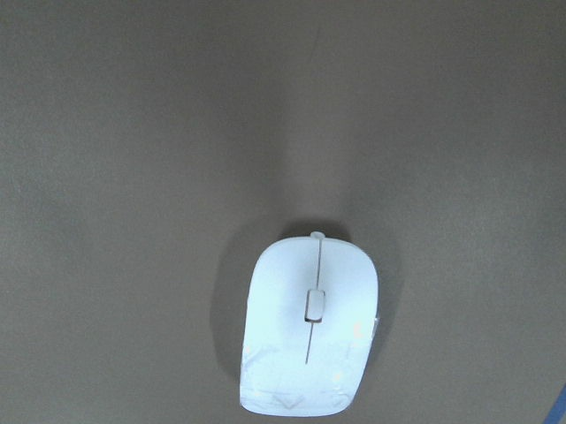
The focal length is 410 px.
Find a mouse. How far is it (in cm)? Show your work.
Location: (311, 314)
Endpoints: (246, 318), (375, 332)
Size in the image = √((375 − 246)² + (332 − 318)²) = 130 px
True size ≈ 5.7 cm
Depth = focal length × true size ÷ size in the image = 410 × 5.7 ÷ 130 = 18.0 cm
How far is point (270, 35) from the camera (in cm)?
14.2
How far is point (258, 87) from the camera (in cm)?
15.1
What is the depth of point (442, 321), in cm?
21.0
